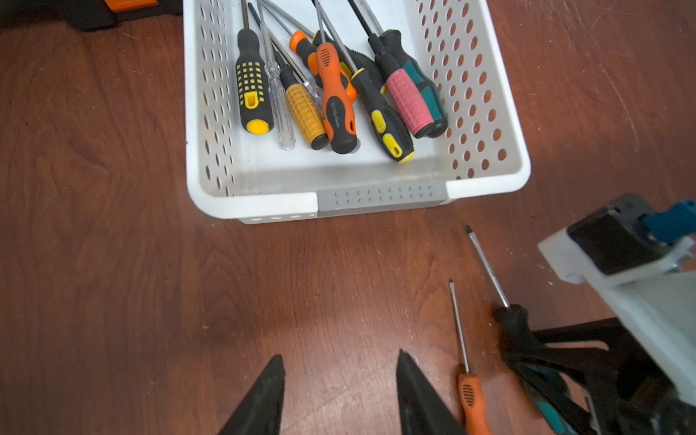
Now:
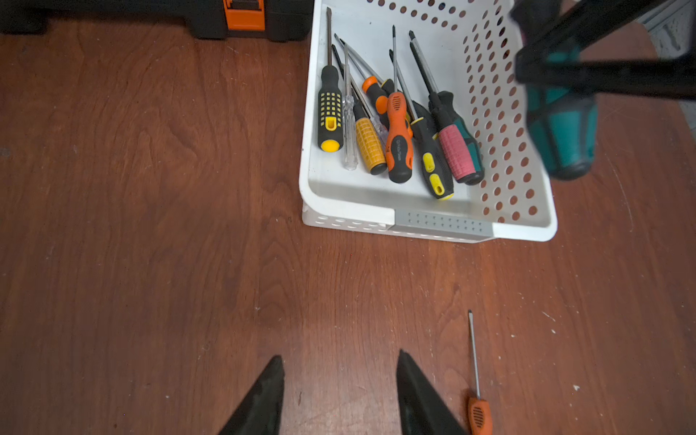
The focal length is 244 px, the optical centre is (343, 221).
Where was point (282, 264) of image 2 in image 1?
[226, 272]
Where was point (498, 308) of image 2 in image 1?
[483, 271]
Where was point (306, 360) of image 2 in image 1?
hidden
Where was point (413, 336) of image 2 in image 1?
[387, 320]
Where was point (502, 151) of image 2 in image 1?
[462, 89]
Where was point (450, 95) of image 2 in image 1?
[396, 33]
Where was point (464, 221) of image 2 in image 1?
[408, 188]
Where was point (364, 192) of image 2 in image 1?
[311, 172]
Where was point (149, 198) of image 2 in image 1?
[62, 231]
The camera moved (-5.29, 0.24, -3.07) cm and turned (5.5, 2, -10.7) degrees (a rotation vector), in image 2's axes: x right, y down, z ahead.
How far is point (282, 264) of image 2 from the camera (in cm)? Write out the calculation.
Same point in image 1: (226, 272)
Lens distortion: small
With the camera's turn undone = (226, 272) rotated by (-5.5, -2, 10.7) degrees = (203, 273)
Disparity in x = 203 − 282 = -79 px
Pixels from centre = 203 − 343 = -140 px
Depth = (focal length × move right − pixels from centre × move ahead) / disparity = (244 × (-5.29) − (-140) × (-3.07)) / (-79) = (-1290.76 − 429.8) / (-79) = -1720.56 / (-79) = 21.8 cm
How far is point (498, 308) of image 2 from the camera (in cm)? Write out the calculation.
Same point in image 1: (483, 271)
Lens distortion: small
With the camera's turn undone = (483, 271) rotated by (-5.5, -2, 10.7) degrees = (462, 320)
Disparity in x = 462 − 498 = -36 px
Pixels from centre = 462 − 343 = 119 px
Depth = (focal length × move right − pixels from centre × move ahead) / disparity = (244 × (-5.29) − 119 × (-3.07)) / (-36) = (-1290.76 − (-365.33)) / (-36) = -925.43 / (-36) = 25.7 cm
